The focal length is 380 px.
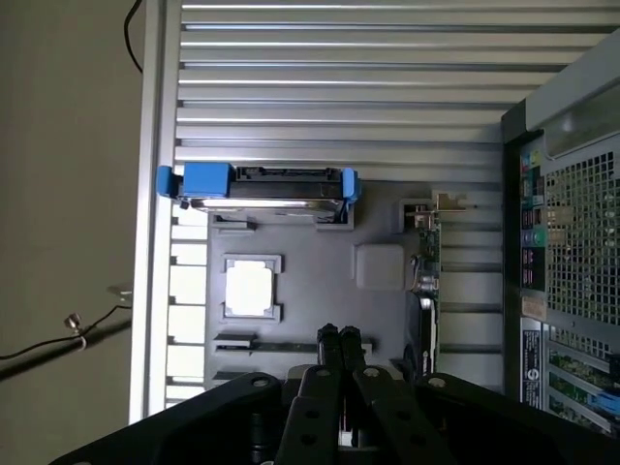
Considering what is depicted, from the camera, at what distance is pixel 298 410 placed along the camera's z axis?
0.087 meters

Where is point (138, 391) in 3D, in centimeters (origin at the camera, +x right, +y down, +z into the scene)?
(-16.9, 15.3, 37.4)

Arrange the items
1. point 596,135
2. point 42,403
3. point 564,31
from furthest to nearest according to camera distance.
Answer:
point 42,403, point 564,31, point 596,135

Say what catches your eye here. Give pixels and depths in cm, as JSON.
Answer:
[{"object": "thin dark strip", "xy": [291, 347], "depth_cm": 35.9}]

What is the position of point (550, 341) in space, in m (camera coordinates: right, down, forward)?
(0.204, 0.088, 0.319)

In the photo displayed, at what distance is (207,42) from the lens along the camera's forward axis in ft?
1.285

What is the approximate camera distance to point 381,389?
100 millimetres

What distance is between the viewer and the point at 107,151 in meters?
1.286

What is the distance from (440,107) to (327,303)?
0.223 meters

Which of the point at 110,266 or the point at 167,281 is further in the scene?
the point at 110,266

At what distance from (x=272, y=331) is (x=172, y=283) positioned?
112 millimetres

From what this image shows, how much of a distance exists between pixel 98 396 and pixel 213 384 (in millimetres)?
1133

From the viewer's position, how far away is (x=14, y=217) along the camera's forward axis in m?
1.296

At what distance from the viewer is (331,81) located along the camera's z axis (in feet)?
1.259

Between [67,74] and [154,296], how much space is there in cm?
132.1

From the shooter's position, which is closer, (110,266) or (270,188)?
(270,188)

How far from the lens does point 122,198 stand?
4.167 ft

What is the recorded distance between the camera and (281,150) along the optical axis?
1.250 feet
